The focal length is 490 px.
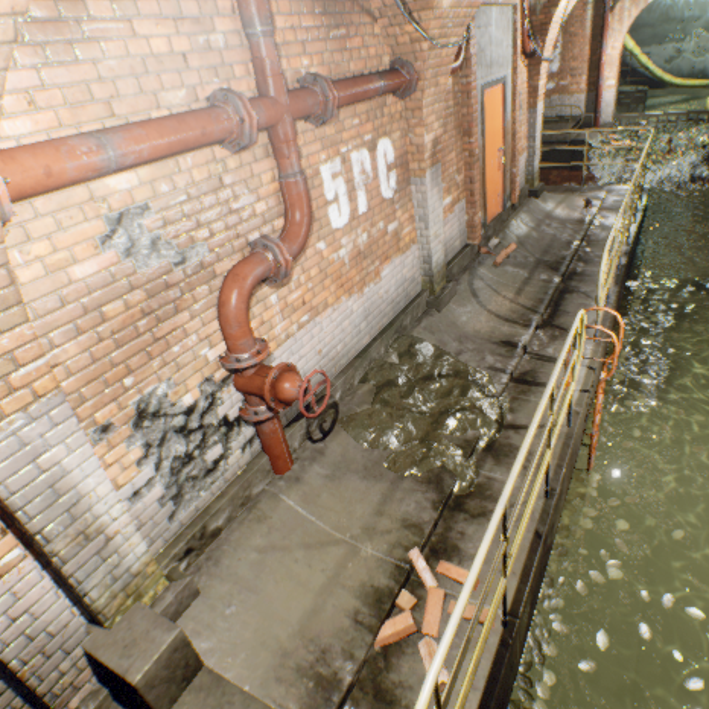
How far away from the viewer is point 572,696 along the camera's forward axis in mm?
6720

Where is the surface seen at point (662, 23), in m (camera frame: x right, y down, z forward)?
(14.39, -15.39, 21.67)

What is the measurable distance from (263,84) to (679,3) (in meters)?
26.5

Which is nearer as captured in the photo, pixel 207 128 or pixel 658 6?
pixel 207 128

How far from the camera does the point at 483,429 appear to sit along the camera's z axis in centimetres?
491

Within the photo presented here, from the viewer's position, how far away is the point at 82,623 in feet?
9.97

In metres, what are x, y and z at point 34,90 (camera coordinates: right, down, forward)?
(-1.54, -1.28, 2.48)

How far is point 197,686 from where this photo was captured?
3147 millimetres

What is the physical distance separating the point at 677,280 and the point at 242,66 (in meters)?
17.1

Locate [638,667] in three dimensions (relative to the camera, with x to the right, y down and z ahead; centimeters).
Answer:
(434, 477, 712)

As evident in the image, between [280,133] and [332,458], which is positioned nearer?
[280,133]

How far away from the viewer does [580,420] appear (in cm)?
505

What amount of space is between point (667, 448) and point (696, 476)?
0.85 m

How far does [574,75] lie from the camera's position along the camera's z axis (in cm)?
1652

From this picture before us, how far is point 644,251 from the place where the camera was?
35.8ft

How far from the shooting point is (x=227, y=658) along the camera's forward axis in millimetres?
3323

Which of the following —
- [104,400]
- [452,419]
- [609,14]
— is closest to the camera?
[104,400]

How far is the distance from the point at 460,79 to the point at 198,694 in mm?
7288

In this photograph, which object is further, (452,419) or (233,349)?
(452,419)

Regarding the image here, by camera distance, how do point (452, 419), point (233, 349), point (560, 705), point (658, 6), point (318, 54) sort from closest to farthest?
point (233, 349)
point (318, 54)
point (452, 419)
point (560, 705)
point (658, 6)

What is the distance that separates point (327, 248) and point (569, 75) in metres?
16.8

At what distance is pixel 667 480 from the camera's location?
391 inches

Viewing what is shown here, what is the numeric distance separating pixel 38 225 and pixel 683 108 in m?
25.7
